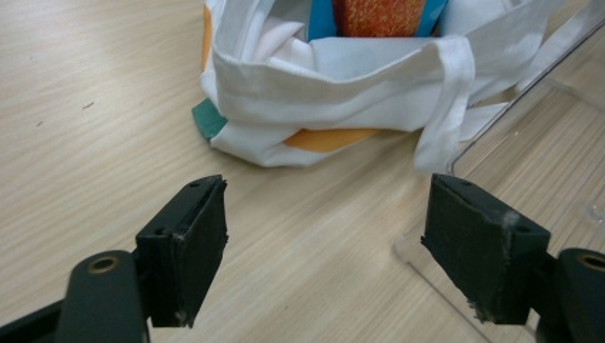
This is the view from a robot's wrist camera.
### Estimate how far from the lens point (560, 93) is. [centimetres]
It's 28.5 cm away.

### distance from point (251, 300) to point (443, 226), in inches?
My estimate is 4.4 in.

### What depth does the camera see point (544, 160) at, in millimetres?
It's roughly 236 mm from the lens.

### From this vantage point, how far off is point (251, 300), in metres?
The depth is 0.163 m.

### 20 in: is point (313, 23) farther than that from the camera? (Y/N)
N

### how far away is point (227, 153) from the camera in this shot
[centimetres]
About 21.7 cm.

